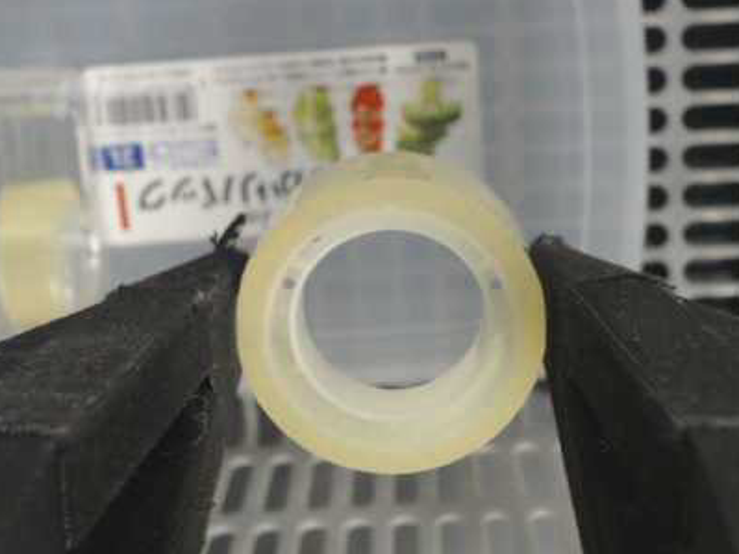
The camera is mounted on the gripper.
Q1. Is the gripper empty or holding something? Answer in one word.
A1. Holding

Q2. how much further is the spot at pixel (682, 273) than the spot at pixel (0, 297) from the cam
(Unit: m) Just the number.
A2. 0.112

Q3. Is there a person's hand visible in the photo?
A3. No, there is no hand in view.

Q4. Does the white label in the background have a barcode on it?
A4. Yes, at its upper left.

